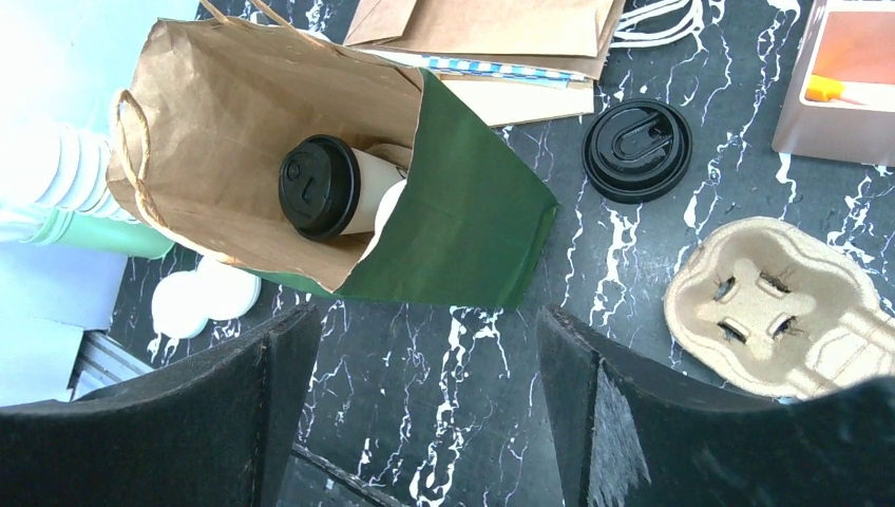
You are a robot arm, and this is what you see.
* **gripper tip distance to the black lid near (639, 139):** 12.2 inches
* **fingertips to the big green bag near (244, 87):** 11.3 inches
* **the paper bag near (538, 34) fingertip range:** 13.6 inches
